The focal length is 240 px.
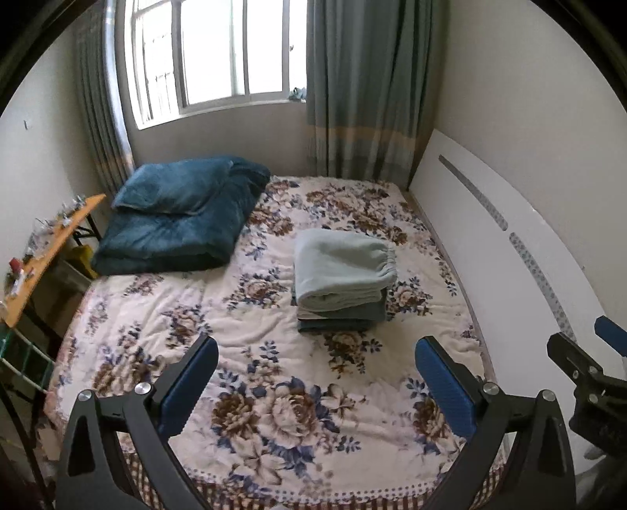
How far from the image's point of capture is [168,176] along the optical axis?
3.208 feet

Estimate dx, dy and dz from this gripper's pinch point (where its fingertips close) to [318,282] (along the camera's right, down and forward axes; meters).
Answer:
(0.006, 0.008, 0.477)

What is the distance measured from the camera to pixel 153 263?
2.838 feet

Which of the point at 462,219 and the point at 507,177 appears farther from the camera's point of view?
the point at 462,219

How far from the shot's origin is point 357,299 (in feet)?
2.119

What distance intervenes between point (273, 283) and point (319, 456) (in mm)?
606

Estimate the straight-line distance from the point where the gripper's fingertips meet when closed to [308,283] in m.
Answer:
0.487

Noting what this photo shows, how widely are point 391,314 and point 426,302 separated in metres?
0.159

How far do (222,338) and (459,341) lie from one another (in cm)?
79.5

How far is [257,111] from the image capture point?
1.298 meters

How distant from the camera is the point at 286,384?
1.997ft

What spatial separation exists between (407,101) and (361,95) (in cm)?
27.8

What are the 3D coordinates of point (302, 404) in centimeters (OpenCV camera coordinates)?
(-3.8, 37.2, 56.8)

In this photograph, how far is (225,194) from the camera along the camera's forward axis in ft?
3.350

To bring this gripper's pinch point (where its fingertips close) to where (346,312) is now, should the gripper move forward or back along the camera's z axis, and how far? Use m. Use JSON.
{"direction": "forward", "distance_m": 0.548}

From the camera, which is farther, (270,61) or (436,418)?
(270,61)

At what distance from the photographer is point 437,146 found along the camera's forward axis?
3.814ft

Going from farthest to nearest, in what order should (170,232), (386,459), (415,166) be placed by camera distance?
(415,166), (170,232), (386,459)

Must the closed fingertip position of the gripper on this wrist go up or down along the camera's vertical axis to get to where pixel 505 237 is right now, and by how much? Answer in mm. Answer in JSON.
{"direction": "up", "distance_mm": 135}

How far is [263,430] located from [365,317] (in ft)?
1.401

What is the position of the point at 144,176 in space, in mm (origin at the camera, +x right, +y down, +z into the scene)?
(-919, -475, 977)

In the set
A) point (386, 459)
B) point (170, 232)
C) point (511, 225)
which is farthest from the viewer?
point (170, 232)

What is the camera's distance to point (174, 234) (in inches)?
34.61

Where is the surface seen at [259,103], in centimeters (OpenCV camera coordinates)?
(-37.4, -105.2, 127.4)

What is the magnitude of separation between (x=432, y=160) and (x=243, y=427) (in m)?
1.544

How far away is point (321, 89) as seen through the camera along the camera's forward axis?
1121 millimetres

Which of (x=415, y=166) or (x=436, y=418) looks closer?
(x=436, y=418)
